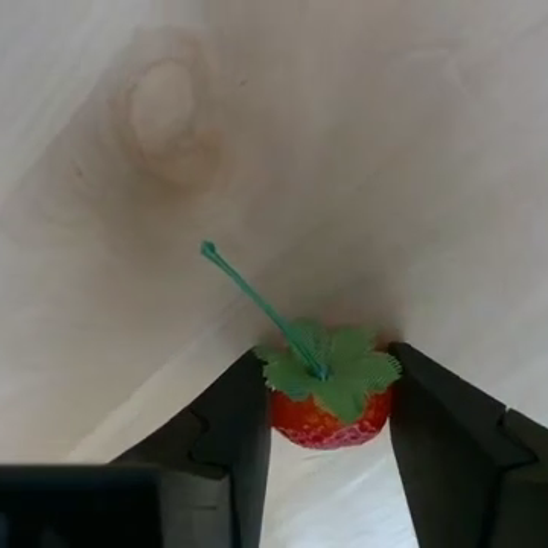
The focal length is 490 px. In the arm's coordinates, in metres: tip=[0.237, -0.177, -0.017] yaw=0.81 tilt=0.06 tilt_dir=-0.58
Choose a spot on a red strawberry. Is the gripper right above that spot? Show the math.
Red strawberry: pixel (303, 420)
Spot straight below the gripper: (314, 365)
Offset right in the picture: about -0.004 m
Offset up in the picture: about 0.002 m
Picture right, in the arm's axes = (cos(yaw), sin(yaw)) = (cos(0.81), sin(0.81)) = (0.689, 0.724)
Picture up, in the arm's axes = (-sin(yaw), cos(yaw)) = (-0.724, 0.689)
Move = offset right * picture right + offset up * picture up = -0.004 * (0.689, 0.724) + 0.002 * (-0.724, 0.689) = (-0.004, -0.002) m
New position = tip + move = (0.237, -0.177) + (-0.004, -0.002) = (0.233, -0.179) m
Distance to move = sqrt((-0.004)^2 + (-0.002)^2) = 0.004 m
Lined up (within 0.02 m)? 0.004 < 0.02, so yes
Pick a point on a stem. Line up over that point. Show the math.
Stem: pixel (320, 372)
Spot straight below the gripper: (314, 365)
Offset right in the picture: about 0.000 m
Offset up in the picture: about 0.009 m
Picture right, in the arm's axes = (cos(yaw), sin(yaw)) = (cos(0.81), sin(0.81)) = (0.689, 0.724)
Picture up, in the arm's axes = (-sin(yaw), cos(yaw)) = (-0.724, 0.689)
Move = offset right * picture right + offset up * picture up = 0.000 * (0.689, 0.724) + 0.009 * (-0.724, 0.689) = (-0.007, 0.006) m
New position = tip + move = (0.237, -0.177) + (-0.007, 0.006) = (0.230, -0.171) m
Distance to move = sqrt((-0.007)^2 + 0.006^2) = 0.009 m
Lined up before the move (within 0.02 m)? 0.009 < 0.02, so yes
